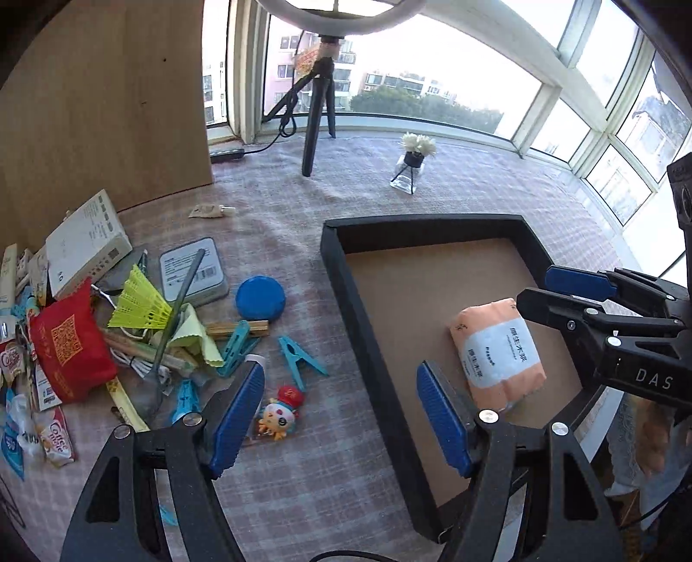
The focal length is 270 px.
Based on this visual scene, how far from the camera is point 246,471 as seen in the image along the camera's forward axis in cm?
17.7

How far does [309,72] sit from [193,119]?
0.18 meters

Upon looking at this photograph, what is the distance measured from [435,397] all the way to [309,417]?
0.15 meters

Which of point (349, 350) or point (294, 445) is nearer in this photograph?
point (294, 445)

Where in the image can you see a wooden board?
(100,100)

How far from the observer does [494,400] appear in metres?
0.21

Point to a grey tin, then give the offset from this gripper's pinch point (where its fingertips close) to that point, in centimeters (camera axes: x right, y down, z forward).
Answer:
(175, 268), offset (-17.0, -6.0, 10.3)

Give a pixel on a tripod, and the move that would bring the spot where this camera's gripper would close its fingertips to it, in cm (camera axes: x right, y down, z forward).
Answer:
(318,108), offset (-3.4, -30.5, 19.0)

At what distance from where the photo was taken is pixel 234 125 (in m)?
0.38

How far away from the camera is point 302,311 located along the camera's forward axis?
0.859ft

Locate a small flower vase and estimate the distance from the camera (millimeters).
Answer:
(413, 162), 362 millimeters

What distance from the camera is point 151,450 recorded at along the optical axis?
0.06 meters

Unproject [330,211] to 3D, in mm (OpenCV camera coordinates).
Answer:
(-15, -109, 344)

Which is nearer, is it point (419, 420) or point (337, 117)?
point (419, 420)

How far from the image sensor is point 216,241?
289mm

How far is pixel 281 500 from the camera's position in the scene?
17.0 cm

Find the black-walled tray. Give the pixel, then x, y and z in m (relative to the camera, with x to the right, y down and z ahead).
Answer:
(359, 303), at (0.015, 0.009, 0.227)

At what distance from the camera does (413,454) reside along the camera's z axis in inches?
6.62

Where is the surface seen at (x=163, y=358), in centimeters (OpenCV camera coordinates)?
(-15.3, 5.6, 18.6)

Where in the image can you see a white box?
[84, 247]

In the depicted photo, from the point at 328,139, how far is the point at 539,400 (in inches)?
21.73

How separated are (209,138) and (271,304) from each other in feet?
1.21
